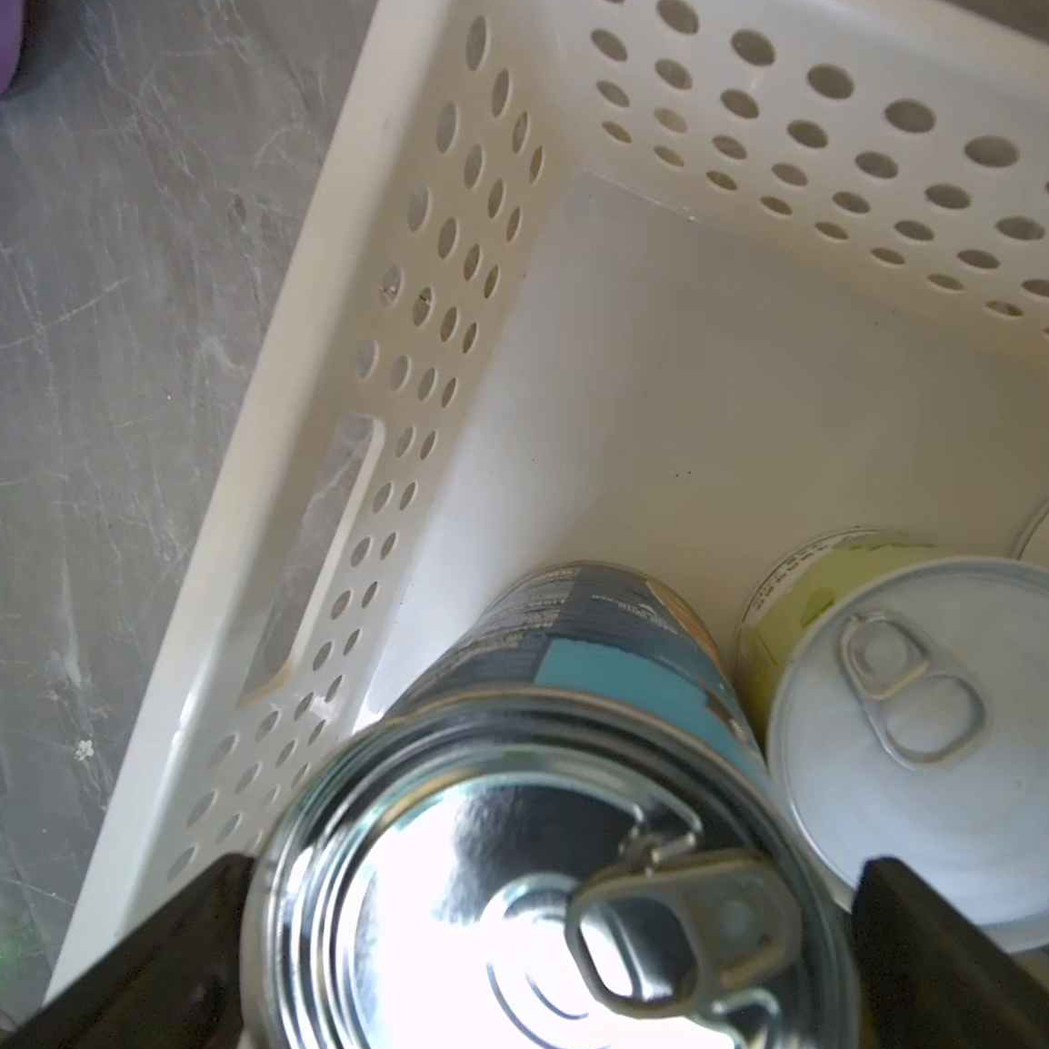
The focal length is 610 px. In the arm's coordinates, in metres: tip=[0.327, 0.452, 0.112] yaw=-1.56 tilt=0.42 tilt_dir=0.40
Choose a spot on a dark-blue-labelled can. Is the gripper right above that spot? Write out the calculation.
Dark-blue-labelled can: pixel (525, 899)
Going straight down, the gripper lands at: (550, 889)
Offset right in the picture ≈ -0.001 m
Offset up in the picture ≈ 0.010 m
Picture right, in the arm's axes = (cos(yaw), sin(yaw)) = (cos(-1.56), sin(-1.56)) = (0.011, -1.000)
Picture up, in the arm's axes = (-sin(yaw), cos(yaw)) = (1.000, 0.011)
Move = offset right · picture right + offset up · picture up = -0.001 · (0.011, -1.000) + 0.010 · (1.000, 0.011) = (0.010, 0.001) m
Target = tip + move = (0.327, 0.452) + (0.010, 0.001) = (0.337, 0.453) m
Distance to move = √(0.010² + 0.001²) = 0.010 m
Lined up (within 0.02 m)? 0.010 < 0.02, so yes
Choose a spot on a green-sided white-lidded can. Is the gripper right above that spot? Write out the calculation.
Green-sided white-lidded can: pixel (970, 745)
Going straight down, the gripper lands at: (550, 889)
Offset right in the picture ≈ 0.078 m
Offset up in the picture ≈ 0.010 m
Picture right, in the arm's axes = (cos(yaw), sin(yaw)) = (cos(-1.56), sin(-1.56)) = (0.011, -1.000)
Picture up, in the arm's axes = (-sin(yaw), cos(yaw)) = (1.000, 0.011)
Move = offset right · picture right + offset up · picture up = 0.078 · (0.011, -1.000) + 0.010 · (1.000, 0.011) = (0.011, -0.078) m
Target = tip + move = (0.327, 0.452) + (0.011, -0.078) = (0.338, 0.374) m
Distance to move = √(0.011² + (-0.078)²) = 0.079 m
Lined up (within 0.02 m)? 0.079 ≥ 0.02, so no
